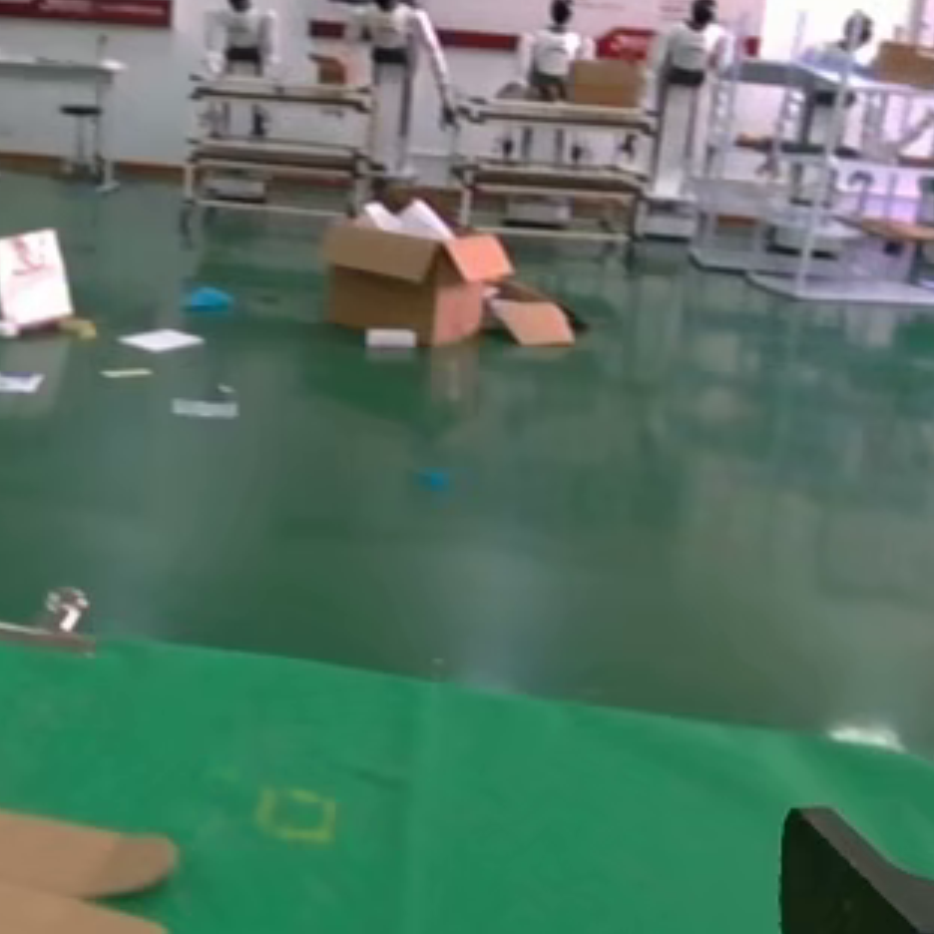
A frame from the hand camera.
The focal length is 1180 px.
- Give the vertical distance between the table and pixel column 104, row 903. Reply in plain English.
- It's 0 mm up.
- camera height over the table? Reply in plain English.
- The camera is at 379 mm.
